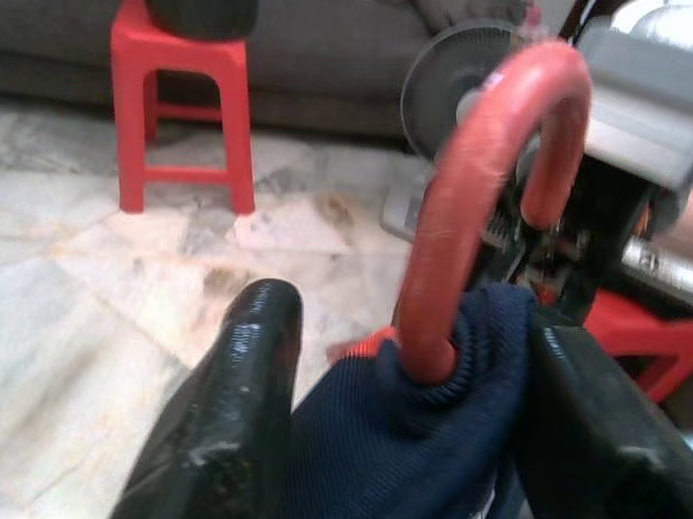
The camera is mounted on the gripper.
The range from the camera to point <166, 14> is 34.6 in.
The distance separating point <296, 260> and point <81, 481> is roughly 23.2 in.
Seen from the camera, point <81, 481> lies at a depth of 27.6 in.
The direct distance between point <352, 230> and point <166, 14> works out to 25.0 in.
